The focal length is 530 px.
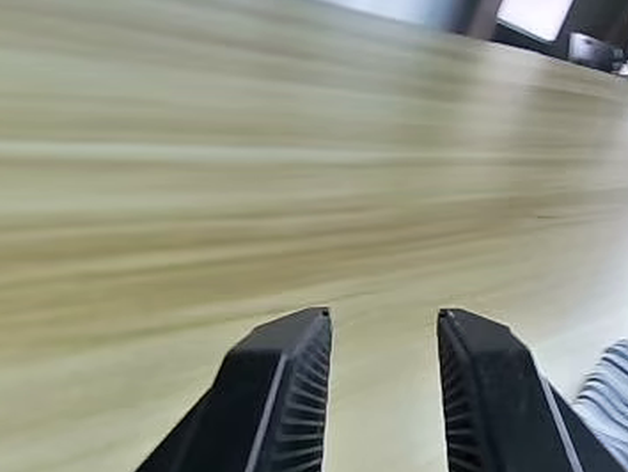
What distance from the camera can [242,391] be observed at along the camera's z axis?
0.070m

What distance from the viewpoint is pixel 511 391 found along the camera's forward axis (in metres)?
0.063

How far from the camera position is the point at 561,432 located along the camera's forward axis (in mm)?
58

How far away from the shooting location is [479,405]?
0.203 ft

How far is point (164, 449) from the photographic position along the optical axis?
6.4 cm

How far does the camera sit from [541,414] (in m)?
0.060

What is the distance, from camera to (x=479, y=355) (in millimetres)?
69

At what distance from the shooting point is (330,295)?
264 mm

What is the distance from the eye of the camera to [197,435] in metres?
0.065
